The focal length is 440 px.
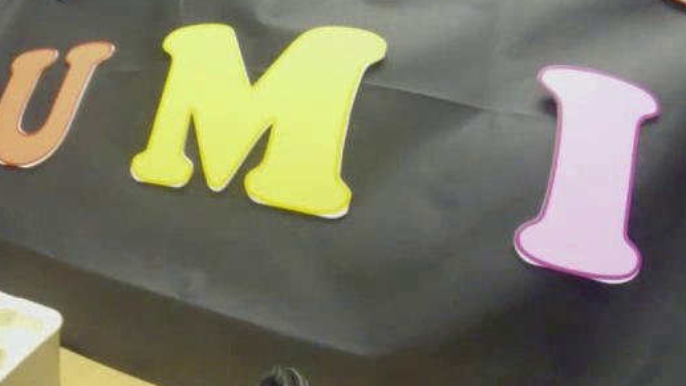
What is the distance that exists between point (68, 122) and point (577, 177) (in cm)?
78.7

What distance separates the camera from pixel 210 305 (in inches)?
22.03

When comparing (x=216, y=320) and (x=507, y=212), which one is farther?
(x=216, y=320)

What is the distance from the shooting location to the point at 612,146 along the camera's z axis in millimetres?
459

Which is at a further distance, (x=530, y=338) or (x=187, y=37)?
(x=187, y=37)

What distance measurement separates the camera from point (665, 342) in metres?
0.426

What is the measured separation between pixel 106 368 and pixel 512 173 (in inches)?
27.90

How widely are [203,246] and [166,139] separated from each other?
0.198 meters

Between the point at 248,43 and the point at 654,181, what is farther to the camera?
the point at 248,43

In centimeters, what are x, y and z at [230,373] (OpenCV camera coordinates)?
(-16.3, 28.5, 56.0)

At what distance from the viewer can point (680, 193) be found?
0.435 m

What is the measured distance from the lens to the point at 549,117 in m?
0.498

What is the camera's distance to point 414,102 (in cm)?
54.9

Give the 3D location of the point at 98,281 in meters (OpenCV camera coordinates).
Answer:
(-0.387, 0.135, 0.606)

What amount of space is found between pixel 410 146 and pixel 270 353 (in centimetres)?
35.6

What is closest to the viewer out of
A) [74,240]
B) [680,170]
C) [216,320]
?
[680,170]

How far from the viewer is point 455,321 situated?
49.4 cm

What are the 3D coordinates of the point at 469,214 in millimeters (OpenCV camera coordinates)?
(148, 22, 503)

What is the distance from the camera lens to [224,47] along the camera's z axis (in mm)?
630

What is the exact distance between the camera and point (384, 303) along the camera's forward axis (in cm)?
51.4

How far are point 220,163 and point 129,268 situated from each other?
0.744ft

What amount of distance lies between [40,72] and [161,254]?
52.0 centimetres

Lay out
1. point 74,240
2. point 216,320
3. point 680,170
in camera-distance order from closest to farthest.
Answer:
point 680,170 → point 216,320 → point 74,240
